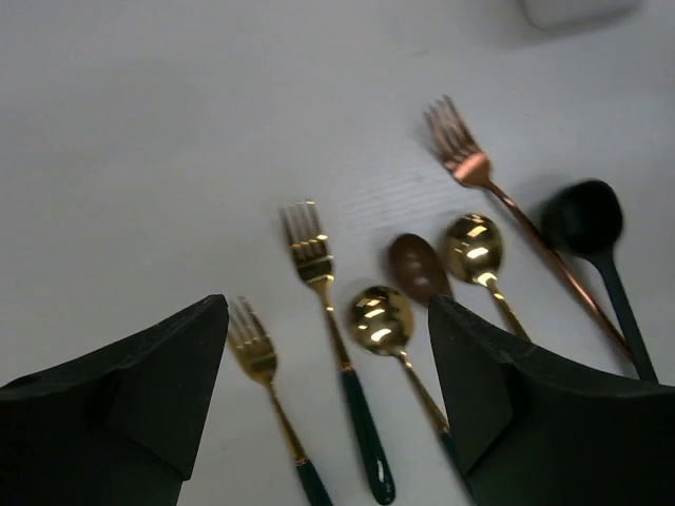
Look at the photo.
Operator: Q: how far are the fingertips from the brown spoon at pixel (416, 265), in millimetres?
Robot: Roughly 117 mm.
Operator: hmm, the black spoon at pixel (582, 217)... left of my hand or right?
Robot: Right.
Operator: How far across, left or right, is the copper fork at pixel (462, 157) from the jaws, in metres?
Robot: 0.087 m to the right.
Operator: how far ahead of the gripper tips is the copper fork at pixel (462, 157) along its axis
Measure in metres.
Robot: Roughly 0.141 m.
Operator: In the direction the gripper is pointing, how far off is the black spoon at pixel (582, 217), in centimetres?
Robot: Roughly 9.7 cm.
